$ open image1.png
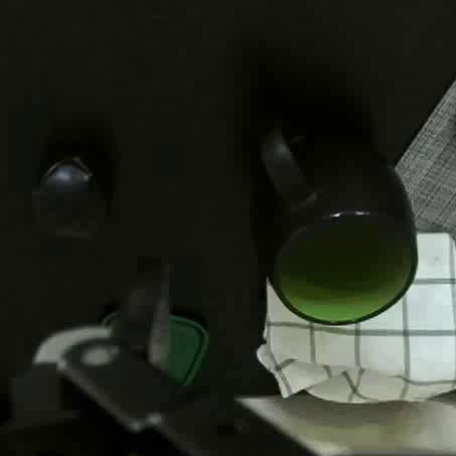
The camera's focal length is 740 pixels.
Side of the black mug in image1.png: right.
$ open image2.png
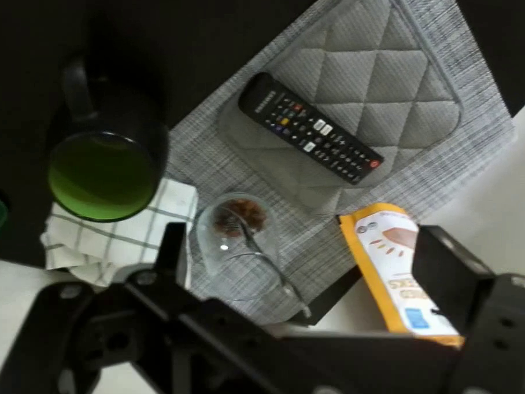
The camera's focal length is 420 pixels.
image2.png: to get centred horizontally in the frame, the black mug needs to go right.
